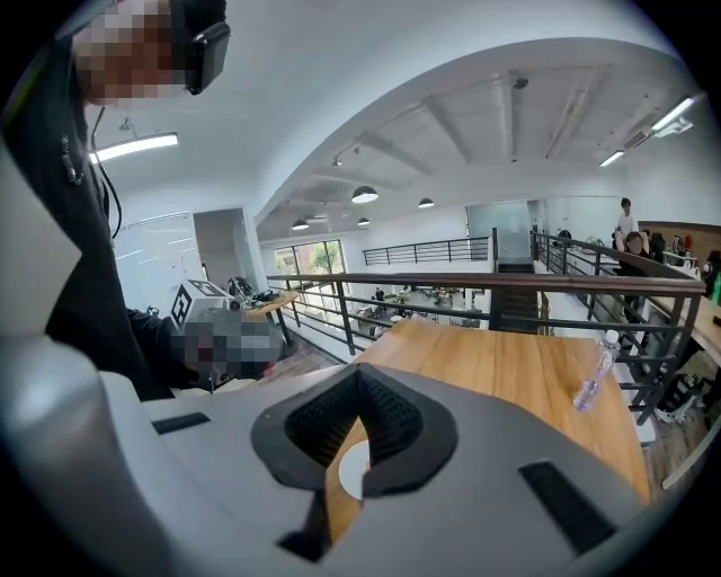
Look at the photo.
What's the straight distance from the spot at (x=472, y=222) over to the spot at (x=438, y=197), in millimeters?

I'd say 1280 millimeters.

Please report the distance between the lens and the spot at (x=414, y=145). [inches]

Estimated at 107.4 inches.

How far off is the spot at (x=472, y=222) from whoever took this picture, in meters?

I'd estimate 4.529 meters.

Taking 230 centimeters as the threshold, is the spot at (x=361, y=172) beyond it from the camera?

Yes

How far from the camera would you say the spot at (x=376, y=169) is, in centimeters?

Approximately 334.4 centimeters.

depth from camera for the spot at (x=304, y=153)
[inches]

48.1 inches from the camera.

